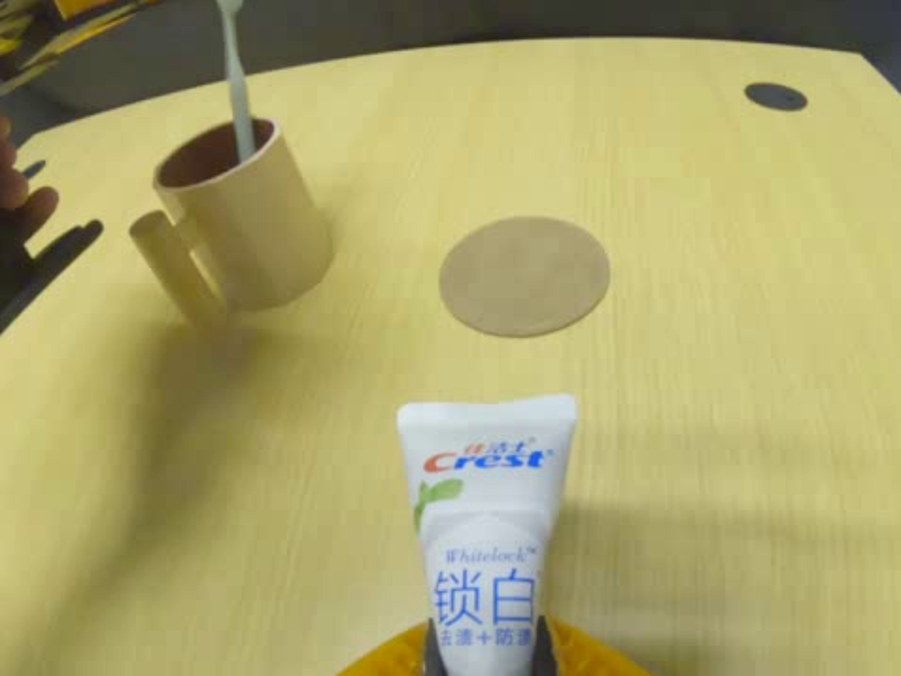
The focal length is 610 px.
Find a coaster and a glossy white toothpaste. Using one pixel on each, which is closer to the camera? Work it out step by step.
Coaster: pixel (524, 276), depth: about 34.4 cm
Glossy white toothpaste: pixel (484, 554), depth: about 13.7 cm
Compare the depths: 13.7 < 34.4
Closer to the camera: glossy white toothpaste
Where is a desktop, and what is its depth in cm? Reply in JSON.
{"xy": [839, 422], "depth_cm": 26.0}
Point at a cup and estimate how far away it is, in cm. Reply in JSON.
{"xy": [238, 218], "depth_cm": 29.3}
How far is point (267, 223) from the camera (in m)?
0.306
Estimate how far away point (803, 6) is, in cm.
47.1
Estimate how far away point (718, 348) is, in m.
0.297
